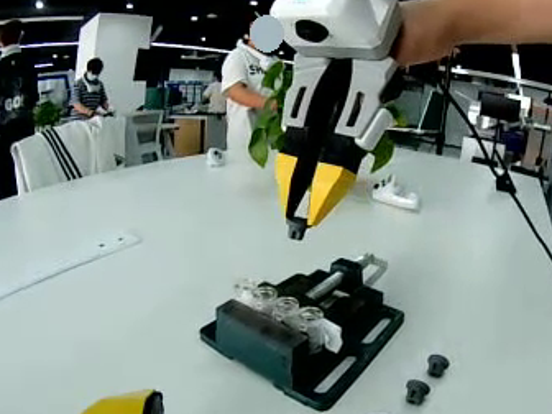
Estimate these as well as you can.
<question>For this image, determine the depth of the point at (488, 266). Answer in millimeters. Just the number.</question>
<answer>476</answer>
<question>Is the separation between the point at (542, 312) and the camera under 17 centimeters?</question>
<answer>Nope.</answer>
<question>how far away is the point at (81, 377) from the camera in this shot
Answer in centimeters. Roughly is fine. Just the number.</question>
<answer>24</answer>
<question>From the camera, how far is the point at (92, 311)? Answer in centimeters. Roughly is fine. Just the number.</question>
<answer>33</answer>
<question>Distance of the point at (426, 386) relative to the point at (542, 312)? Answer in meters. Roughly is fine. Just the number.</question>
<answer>0.26</answer>
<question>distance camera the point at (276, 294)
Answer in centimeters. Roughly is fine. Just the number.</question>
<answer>28</answer>
